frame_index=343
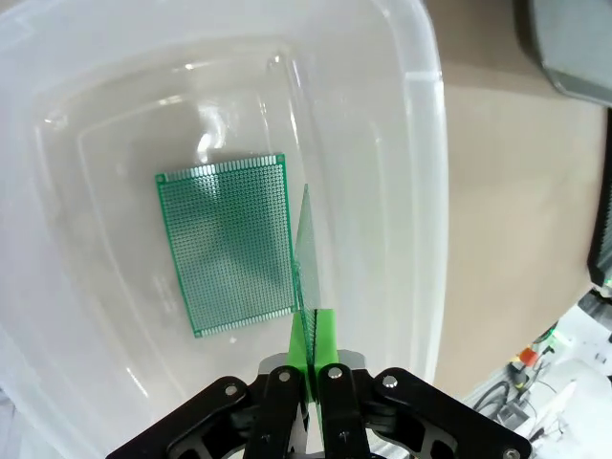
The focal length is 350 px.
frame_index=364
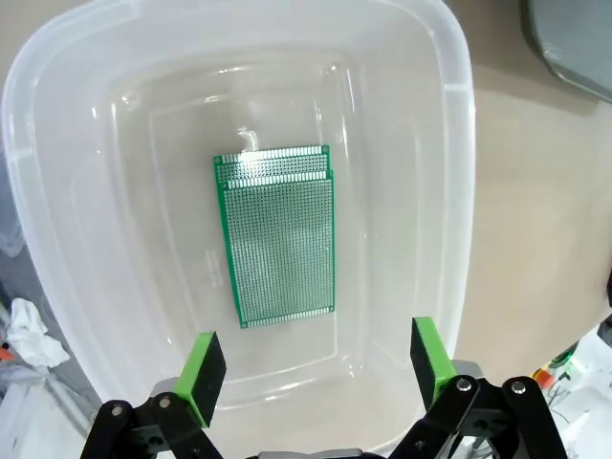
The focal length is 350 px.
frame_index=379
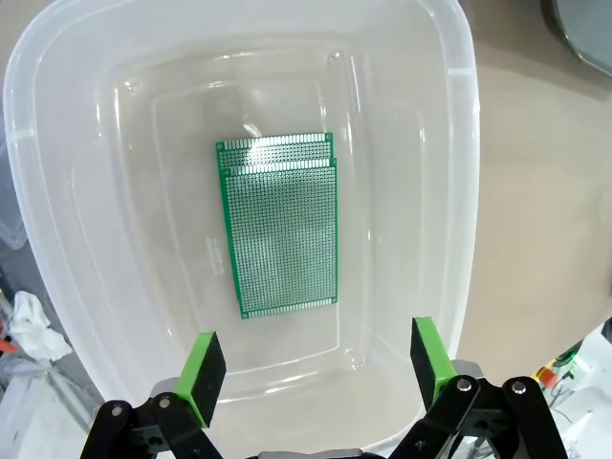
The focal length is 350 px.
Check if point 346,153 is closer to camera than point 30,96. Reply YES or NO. NO
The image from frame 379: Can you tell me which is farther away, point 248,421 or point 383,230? point 248,421
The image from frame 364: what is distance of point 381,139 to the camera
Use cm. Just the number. 23.8
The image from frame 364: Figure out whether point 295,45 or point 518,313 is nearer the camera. point 295,45
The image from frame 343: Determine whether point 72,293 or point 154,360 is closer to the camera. point 72,293
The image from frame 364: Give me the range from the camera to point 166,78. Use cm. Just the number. 19.7
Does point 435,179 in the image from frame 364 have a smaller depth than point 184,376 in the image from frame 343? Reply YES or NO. YES
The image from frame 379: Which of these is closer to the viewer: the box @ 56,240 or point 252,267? box @ 56,240
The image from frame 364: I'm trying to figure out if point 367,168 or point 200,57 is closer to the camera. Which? point 200,57
